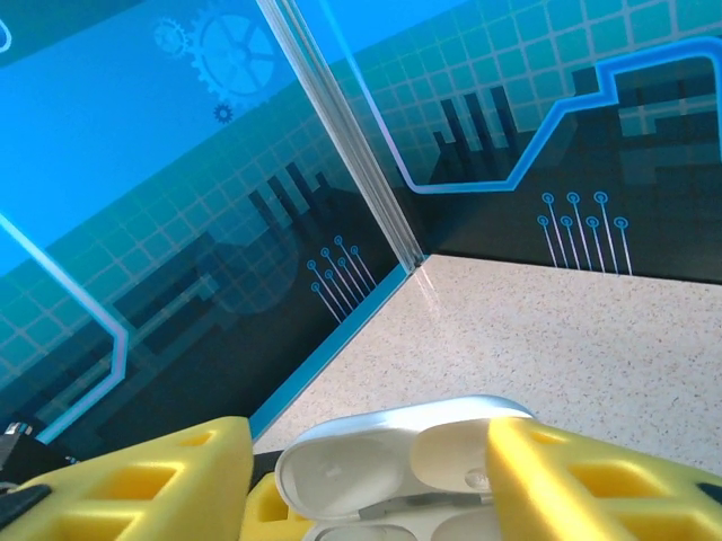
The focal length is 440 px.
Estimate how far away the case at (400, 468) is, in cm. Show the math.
Actual size ≈ 4.6 cm
Edges: (276, 468), (485, 468)
Apparent size = 485 − 276 = 209 px
Distance from the camera = focal length × actual size / apparent size = 440 × 4.6 / 209 = 9.7 cm
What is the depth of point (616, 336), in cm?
54.3
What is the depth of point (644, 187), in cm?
52.3
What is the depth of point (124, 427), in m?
0.66
